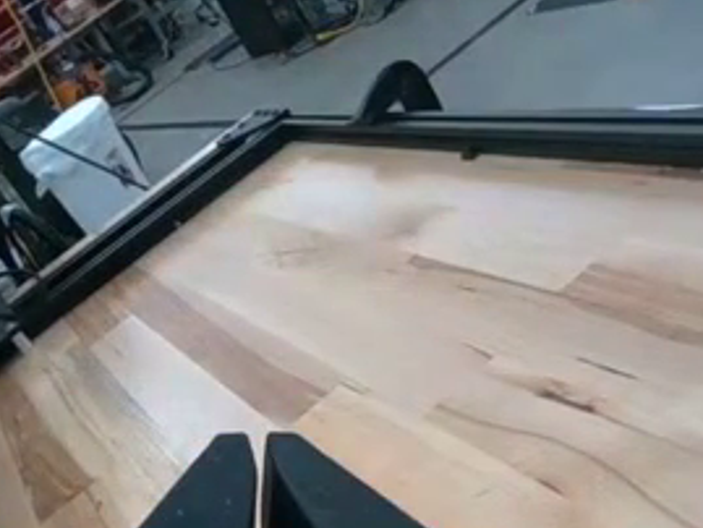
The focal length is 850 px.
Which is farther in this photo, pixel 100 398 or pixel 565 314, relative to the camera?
pixel 100 398

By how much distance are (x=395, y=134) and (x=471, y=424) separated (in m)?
0.35

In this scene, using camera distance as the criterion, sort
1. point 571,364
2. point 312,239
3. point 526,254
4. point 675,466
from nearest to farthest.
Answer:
point 675,466
point 571,364
point 526,254
point 312,239

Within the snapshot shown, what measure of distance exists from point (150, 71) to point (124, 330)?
480.9cm

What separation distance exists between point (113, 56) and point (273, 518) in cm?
529.3

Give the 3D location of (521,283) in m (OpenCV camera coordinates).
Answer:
(0.079, 0.010, 0.433)

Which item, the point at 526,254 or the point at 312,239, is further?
the point at 312,239

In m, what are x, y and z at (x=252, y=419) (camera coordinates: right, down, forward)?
(-0.051, 0.080, 0.432)

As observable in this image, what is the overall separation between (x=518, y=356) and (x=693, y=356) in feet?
0.23

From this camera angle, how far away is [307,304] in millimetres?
519

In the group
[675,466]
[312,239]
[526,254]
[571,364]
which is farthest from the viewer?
[312,239]

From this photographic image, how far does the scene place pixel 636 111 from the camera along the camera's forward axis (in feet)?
1.67

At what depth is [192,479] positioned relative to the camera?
8.5cm

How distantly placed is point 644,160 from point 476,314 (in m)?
0.12

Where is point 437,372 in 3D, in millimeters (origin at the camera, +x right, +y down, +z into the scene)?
(37, 50, 399)

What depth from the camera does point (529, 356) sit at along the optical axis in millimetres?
380

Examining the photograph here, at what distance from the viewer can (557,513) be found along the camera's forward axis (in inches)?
11.73

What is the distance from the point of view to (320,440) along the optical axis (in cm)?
39.1

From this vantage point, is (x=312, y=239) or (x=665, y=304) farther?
(x=312, y=239)

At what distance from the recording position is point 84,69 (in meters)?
4.94

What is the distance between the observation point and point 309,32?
4584 mm

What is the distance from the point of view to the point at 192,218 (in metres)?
0.78

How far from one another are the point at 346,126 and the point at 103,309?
0.830ft
